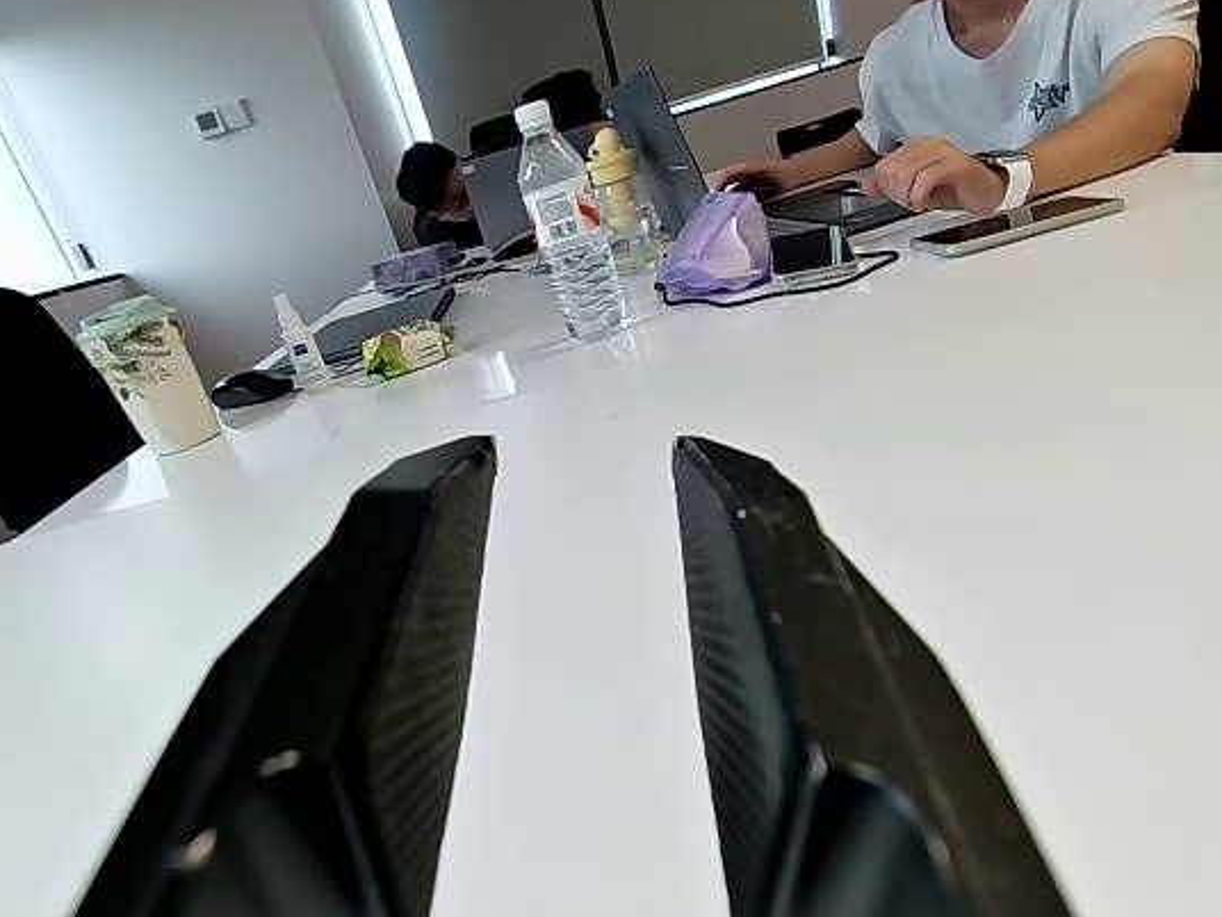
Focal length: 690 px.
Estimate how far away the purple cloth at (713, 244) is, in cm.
77.3
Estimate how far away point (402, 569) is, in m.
0.07
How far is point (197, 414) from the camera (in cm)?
72.8
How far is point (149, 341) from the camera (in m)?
0.69
